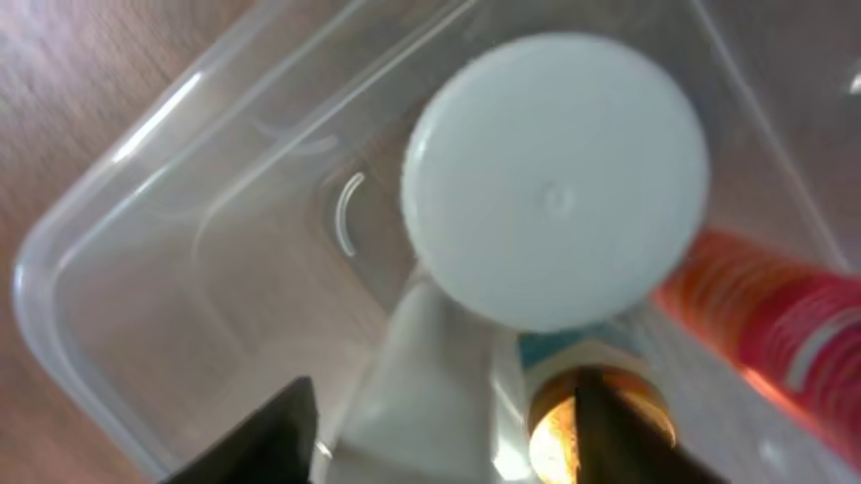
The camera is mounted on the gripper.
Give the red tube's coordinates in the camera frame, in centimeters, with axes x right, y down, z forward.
(6.4, 1.5, 8.1)
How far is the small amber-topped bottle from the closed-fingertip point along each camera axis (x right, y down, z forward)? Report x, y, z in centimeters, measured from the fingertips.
(3.5, 2.0, 2.4)
